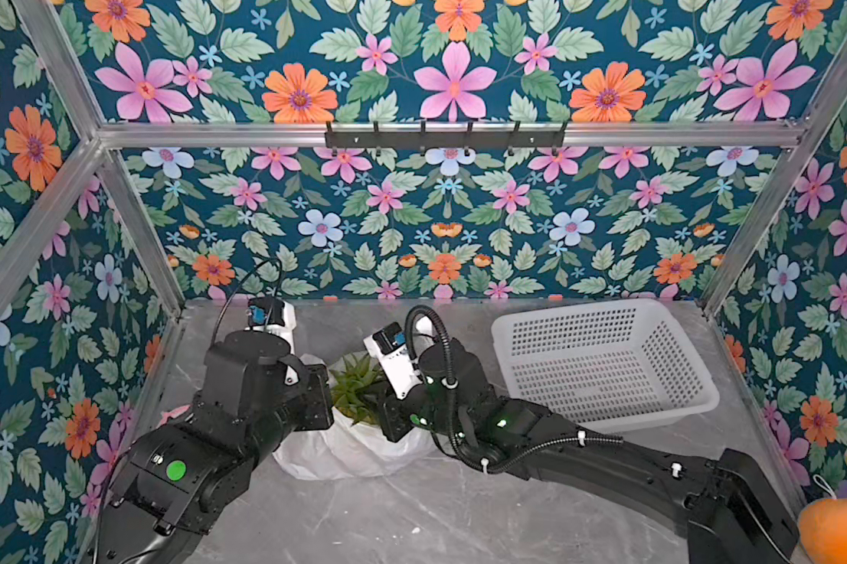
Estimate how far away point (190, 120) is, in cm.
94.0
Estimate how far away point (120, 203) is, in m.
1.037
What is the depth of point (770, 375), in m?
1.083
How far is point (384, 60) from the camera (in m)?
0.865
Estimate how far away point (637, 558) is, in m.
0.880
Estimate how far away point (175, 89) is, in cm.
90.0
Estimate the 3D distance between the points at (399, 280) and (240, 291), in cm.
35.5
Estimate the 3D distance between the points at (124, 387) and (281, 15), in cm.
72.0
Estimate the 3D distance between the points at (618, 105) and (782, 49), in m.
0.242
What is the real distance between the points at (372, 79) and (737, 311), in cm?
87.6
